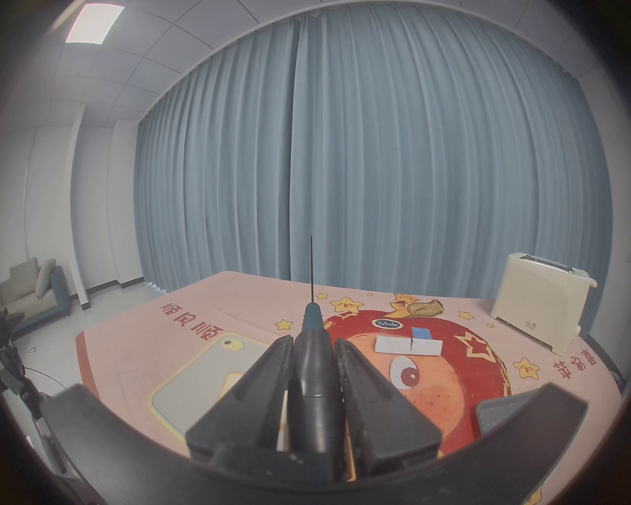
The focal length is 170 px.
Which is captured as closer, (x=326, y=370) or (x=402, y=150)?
(x=326, y=370)

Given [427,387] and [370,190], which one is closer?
[427,387]

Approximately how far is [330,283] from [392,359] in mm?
838

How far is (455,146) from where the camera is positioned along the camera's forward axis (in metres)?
0.682

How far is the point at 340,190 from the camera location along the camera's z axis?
97.3 cm

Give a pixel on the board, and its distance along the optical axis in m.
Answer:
(194, 387), 0.167 m

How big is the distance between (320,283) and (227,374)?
89.8cm

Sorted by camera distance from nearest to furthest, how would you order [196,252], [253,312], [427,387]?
[427,387] < [253,312] < [196,252]

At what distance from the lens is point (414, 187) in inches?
31.83

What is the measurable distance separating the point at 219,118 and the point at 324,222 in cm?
128.2

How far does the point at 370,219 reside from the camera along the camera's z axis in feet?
3.022

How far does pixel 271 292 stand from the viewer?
0.495 metres

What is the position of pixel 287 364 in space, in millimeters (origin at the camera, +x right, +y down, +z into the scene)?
(-12, 49, 65)

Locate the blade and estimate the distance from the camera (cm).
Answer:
(312,269), 106.8 cm

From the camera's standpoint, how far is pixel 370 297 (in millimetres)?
461

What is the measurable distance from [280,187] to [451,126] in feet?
3.573

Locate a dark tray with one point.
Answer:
(509, 408)

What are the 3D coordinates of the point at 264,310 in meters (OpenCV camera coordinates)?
(-0.124, 0.142, 0.396)

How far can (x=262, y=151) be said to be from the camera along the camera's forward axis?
3.369 ft

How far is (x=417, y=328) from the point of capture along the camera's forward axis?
308 millimetres
